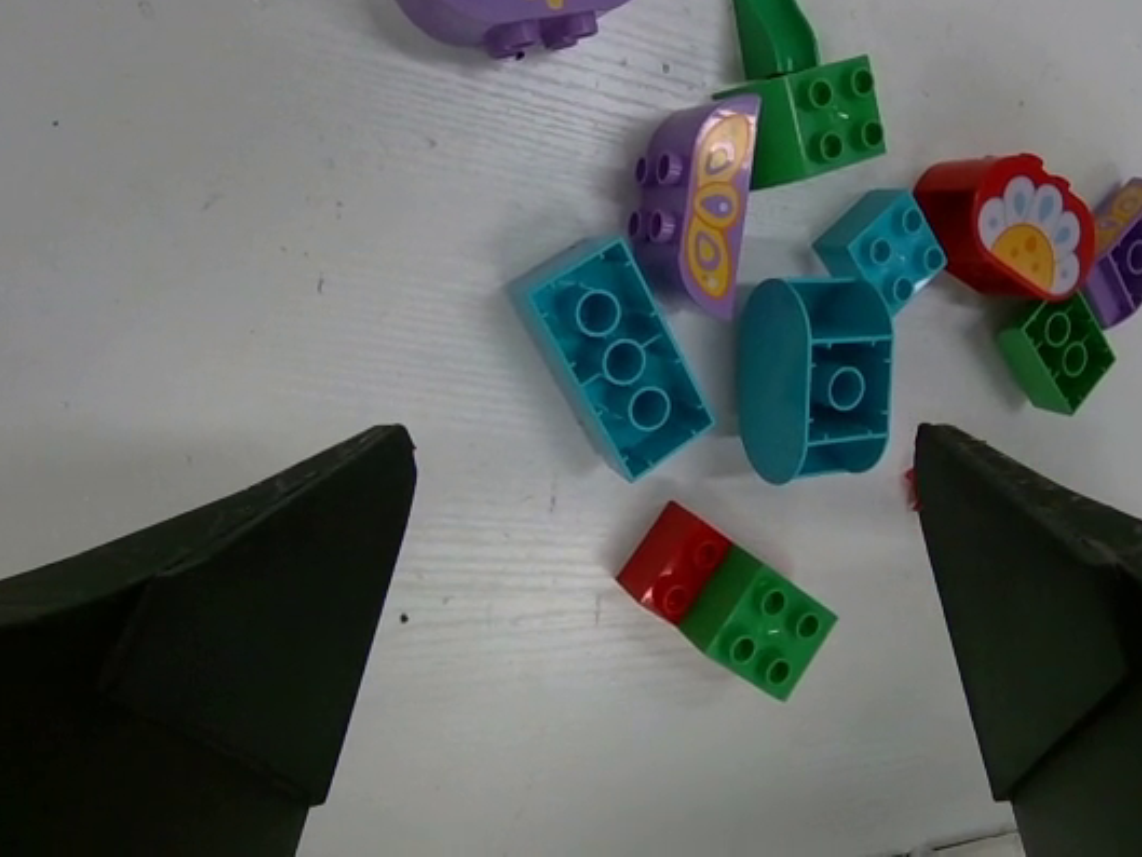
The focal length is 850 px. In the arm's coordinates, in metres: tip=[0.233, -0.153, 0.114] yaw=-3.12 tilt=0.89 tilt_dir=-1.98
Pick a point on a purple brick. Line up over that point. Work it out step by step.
Purple brick: pixel (687, 221)
Spot straight below the gripper: (504, 374)
Error right in the picture ≈ 0.043 m
Error up in the picture ≈ 0.042 m
Picture right, in the arm's axes = (cos(yaw), sin(yaw)) = (cos(-3.12), sin(-3.12)) = (-1.000, -0.022)
Picture up, in the arm's axes = (-sin(yaw), cos(yaw)) = (0.022, -1.000)
Move = error right × picture right + error up × picture up = 0.043 × (-1.000, -0.022) + 0.042 × (0.022, -1.000) = (-0.042, -0.043) m
Goal = tip + move = (0.233, -0.153) + (-0.042, -0.043) = (0.191, -0.196) m
Length of the move = √((-0.042)² + (-0.043)²) = 0.060 m
Lined up already (within 0.02 m)? 0.060 ≥ 0.02, so no
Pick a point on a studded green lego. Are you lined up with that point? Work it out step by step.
Studded green lego: pixel (821, 117)
Spot straight below the gripper: (504, 374)
Error right in the picture ≈ 0.095 m
Error up in the picture ≈ 0.075 m
Picture right, in the arm's axes = (cos(yaw), sin(yaw)) = (cos(-3.12), sin(-3.12)) = (-1.000, -0.022)
Picture up, in the arm's axes = (-sin(yaw), cos(yaw)) = (0.022, -1.000)
Move = error right × picture right + error up × picture up = 0.095 × (-1.000, -0.022) + 0.075 × (0.022, -1.000) = (-0.093, -0.077) m
Goal = tip + move = (0.233, -0.153) + (-0.093, -0.077) = (0.140, -0.230) m
Length of the move = √((-0.093)² + (-0.077)²) = 0.121 m
Lined up (within 0.02 m)? 0.121 ≥ 0.02, so no
